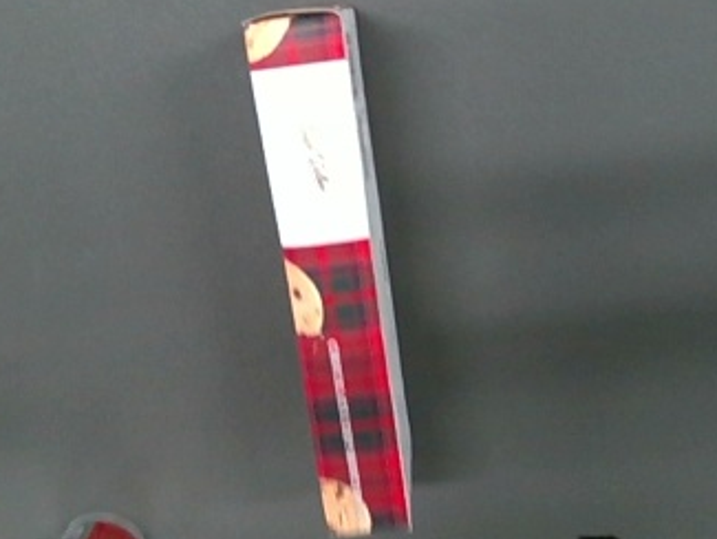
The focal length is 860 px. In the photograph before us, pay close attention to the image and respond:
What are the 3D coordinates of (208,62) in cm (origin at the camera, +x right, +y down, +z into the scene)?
(-7.2, -9.9, 41.3)

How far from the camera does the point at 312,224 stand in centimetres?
35.1

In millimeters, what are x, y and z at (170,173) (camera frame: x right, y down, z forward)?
(-93, -48, 430)

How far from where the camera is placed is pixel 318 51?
0.329m

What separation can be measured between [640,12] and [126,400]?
329 millimetres

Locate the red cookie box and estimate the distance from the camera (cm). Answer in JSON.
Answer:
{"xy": [332, 281], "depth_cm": 35.9}

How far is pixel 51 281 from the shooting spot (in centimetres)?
44.9

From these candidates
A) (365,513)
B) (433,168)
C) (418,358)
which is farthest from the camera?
(418,358)

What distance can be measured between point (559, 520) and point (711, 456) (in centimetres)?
9.1

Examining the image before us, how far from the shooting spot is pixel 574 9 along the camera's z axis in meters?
0.399

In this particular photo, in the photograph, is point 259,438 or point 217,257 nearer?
point 217,257

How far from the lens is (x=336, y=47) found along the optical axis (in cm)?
32.9

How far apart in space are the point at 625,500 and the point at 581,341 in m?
0.100

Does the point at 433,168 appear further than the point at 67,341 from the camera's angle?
No

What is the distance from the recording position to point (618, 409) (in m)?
0.457

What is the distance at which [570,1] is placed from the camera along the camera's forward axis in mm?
398

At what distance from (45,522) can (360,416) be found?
0.744ft

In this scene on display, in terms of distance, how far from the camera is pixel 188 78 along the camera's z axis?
16.35 inches
